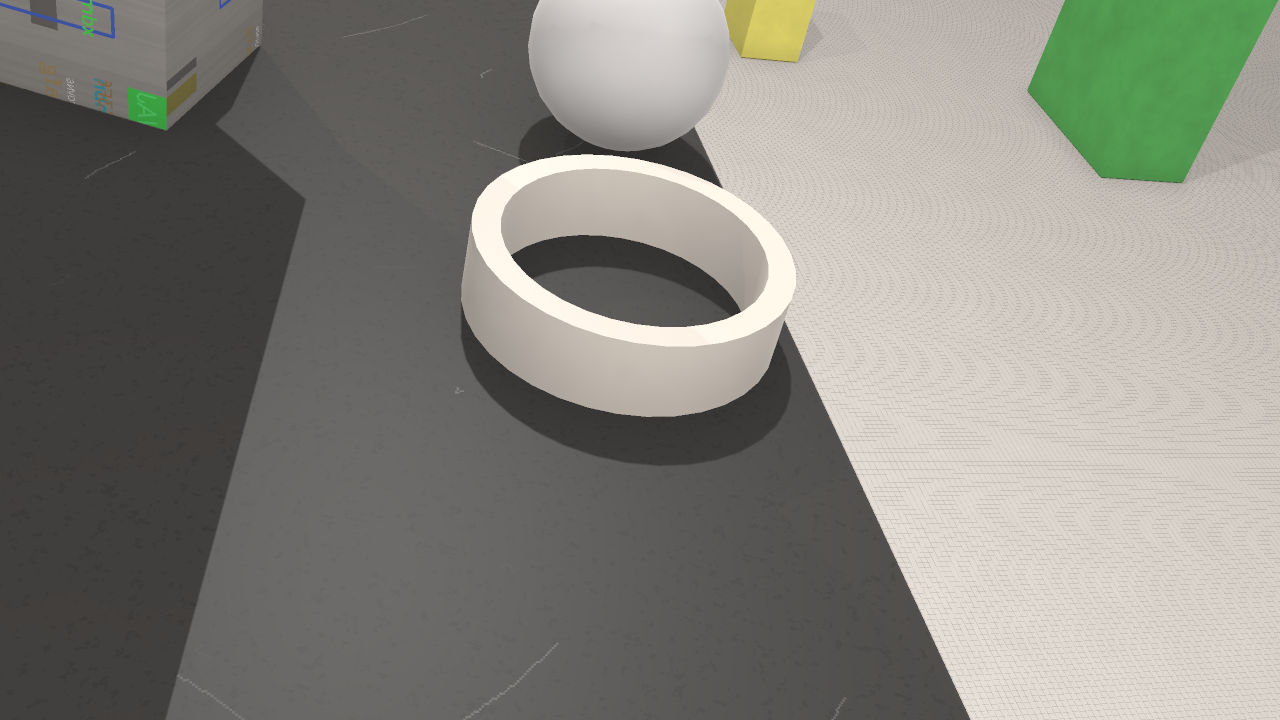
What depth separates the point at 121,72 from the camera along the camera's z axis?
0.41 meters

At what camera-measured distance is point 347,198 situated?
1.342ft

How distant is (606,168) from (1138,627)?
1.45 m

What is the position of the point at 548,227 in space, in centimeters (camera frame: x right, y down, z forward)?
(-2.8, -4.0, 41.1)

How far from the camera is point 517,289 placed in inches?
13.76

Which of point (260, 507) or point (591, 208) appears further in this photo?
point (591, 208)

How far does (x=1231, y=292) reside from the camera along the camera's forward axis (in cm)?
235.7

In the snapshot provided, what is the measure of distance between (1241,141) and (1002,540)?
1.56 m

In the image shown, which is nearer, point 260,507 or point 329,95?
point 260,507

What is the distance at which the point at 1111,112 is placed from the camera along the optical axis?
101.13 inches

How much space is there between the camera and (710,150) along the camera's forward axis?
2373mm

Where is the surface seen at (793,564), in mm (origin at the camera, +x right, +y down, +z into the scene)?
(37, 49, 327)

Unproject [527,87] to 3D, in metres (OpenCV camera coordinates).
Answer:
(-0.040, -0.098, 0.487)

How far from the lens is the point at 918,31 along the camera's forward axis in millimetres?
2983

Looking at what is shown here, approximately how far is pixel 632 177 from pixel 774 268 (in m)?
0.06

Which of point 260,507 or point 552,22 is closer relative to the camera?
point 260,507

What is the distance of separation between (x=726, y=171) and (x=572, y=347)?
2013mm

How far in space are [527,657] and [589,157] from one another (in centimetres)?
17.3

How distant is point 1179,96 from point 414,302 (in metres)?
2.43

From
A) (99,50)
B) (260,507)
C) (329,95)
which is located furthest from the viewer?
(329,95)

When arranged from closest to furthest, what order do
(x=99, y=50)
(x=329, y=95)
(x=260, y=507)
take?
(x=260, y=507), (x=99, y=50), (x=329, y=95)

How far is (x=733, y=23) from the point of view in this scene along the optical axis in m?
2.73

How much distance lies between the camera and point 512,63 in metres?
0.50
